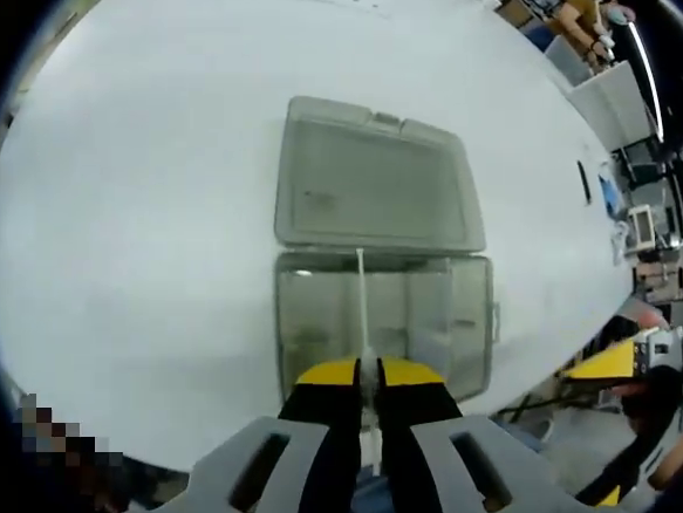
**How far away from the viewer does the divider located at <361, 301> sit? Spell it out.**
one hundred eighty-six millimetres

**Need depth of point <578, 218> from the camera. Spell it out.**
three hundred thirty-eight millimetres

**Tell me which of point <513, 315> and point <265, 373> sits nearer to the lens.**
point <265, 373>

